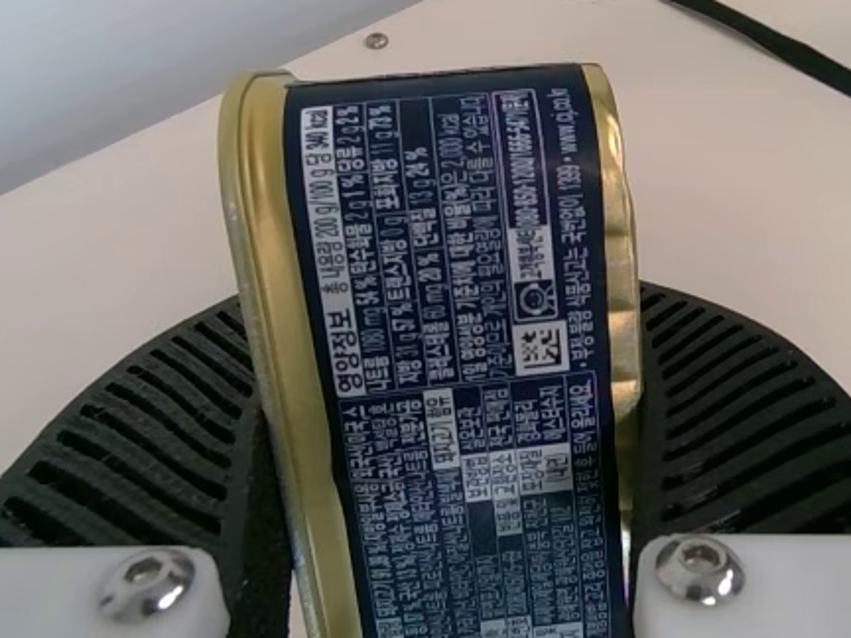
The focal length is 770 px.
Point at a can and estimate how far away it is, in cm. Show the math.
Position in the image: (430, 227)
Edges: (263, 396), (638, 333)
Span in pixels = sqrt((638 - 263)**2 + (396 - 333)**2) = 380 px
Physical span ~ 4.7 cm
Depth = focal length * physical span / span in pixels = 770 * 4.7 / 380 = 9.5 cm
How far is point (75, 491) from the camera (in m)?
0.083
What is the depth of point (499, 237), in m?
0.093
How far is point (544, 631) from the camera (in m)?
0.105
